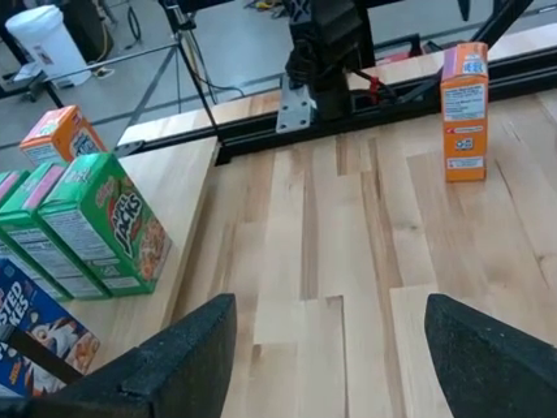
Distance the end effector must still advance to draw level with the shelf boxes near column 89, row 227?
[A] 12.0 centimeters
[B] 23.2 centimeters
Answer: B
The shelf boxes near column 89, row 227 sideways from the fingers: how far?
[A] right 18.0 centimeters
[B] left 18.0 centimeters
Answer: B
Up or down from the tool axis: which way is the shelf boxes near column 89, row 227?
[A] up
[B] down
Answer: B
